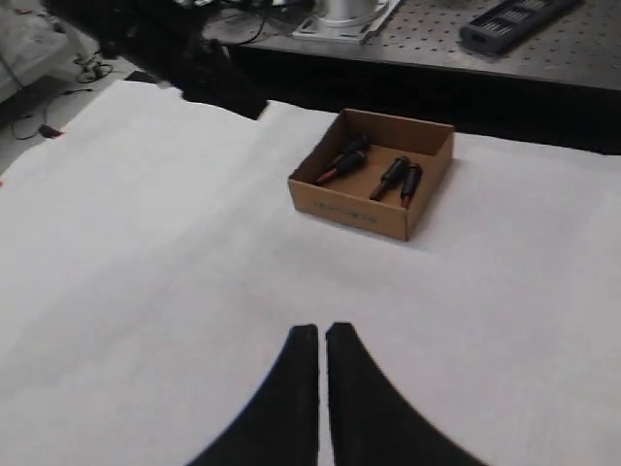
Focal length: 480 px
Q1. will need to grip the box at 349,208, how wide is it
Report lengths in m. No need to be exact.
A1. 0.16 m

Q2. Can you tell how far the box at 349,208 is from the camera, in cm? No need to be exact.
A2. 53 cm

